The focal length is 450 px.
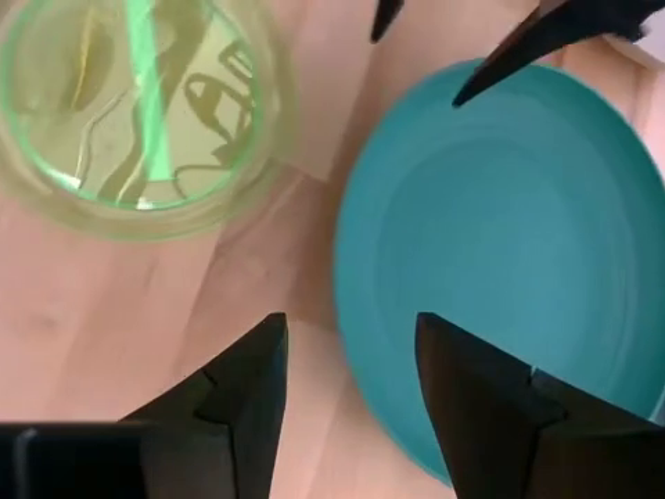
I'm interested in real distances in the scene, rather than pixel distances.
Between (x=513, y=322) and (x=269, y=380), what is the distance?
0.256 metres

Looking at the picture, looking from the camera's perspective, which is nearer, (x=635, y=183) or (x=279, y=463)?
(x=279, y=463)

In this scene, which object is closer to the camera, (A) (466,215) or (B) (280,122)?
(B) (280,122)

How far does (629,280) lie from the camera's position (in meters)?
0.317

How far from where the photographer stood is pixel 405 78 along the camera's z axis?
28.3cm

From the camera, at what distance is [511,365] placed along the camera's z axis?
0.079 m

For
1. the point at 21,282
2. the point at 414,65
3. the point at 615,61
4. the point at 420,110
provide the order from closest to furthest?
the point at 21,282 → the point at 420,110 → the point at 414,65 → the point at 615,61

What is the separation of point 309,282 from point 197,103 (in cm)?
11.3

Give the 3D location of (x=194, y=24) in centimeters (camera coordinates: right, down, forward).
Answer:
(-7.4, -12.0, 23.7)

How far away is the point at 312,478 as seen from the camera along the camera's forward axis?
0.796ft

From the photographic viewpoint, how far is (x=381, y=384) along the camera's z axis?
24.9 cm

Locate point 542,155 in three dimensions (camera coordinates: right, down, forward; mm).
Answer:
(140, -63, 305)

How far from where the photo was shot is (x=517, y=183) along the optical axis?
0.989 feet

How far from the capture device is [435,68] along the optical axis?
0.292 m

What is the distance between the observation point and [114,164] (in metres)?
0.217

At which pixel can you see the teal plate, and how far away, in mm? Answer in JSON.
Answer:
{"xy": [527, 264], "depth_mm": 303}

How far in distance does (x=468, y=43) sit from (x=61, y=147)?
0.841 feet

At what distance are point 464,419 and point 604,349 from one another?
0.287 meters
